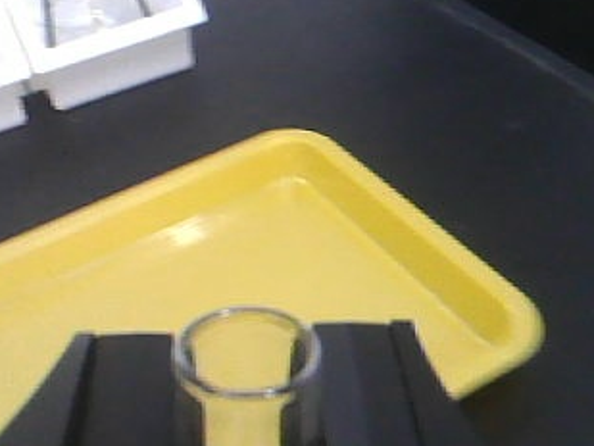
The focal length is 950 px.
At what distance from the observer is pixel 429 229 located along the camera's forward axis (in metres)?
0.598

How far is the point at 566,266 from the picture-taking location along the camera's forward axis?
0.611 metres

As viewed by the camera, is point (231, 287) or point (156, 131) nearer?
point (231, 287)

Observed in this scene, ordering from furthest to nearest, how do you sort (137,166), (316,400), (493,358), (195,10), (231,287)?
(195,10) → (137,166) → (231,287) → (493,358) → (316,400)

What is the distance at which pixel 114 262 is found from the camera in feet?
2.120

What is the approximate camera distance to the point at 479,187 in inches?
26.69

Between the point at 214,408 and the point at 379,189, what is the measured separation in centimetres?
54.3

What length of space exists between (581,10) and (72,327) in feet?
2.282

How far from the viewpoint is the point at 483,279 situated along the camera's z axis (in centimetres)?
56.0

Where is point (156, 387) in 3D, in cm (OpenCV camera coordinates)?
(-1.6, 1.9, 10.7)

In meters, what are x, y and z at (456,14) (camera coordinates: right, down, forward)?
(0.149, -0.195, 0.879)

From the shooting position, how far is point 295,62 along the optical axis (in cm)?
83.8

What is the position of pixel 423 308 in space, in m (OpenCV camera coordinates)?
(0.077, 0.052, 0.588)

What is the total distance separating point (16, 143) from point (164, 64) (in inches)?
5.88

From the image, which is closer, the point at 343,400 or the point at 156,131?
the point at 343,400

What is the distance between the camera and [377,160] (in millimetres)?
713

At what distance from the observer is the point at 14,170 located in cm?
74.7

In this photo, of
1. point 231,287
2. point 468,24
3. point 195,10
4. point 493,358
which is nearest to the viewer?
point 493,358

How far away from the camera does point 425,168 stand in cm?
70.2

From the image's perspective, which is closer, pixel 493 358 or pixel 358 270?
pixel 493 358

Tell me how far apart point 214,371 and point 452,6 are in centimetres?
82.5

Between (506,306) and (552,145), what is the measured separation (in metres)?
0.209

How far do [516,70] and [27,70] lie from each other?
40.4 centimetres
